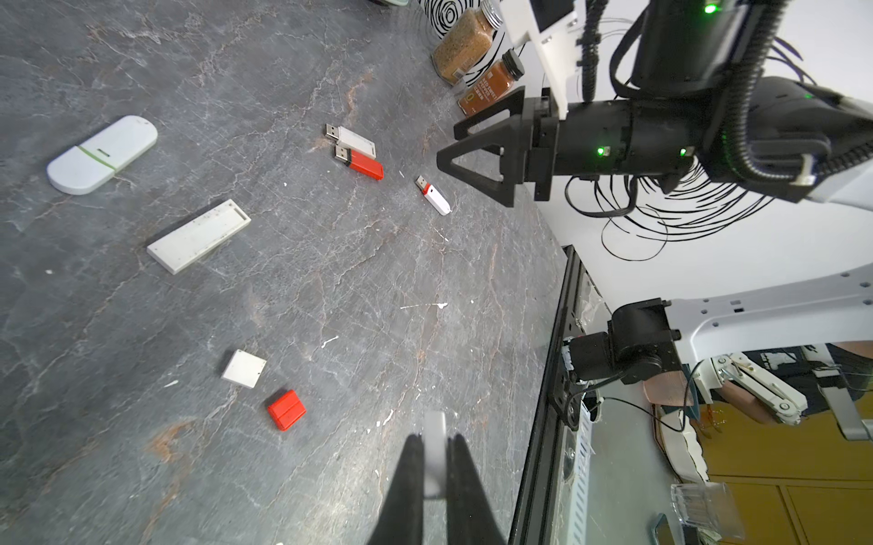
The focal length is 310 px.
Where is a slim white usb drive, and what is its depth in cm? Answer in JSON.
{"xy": [428, 190], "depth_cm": 37.1}
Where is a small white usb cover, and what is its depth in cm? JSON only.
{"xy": [89, 163], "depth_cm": 16.1}
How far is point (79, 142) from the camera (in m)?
0.167
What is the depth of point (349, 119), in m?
0.325
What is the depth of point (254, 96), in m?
0.253
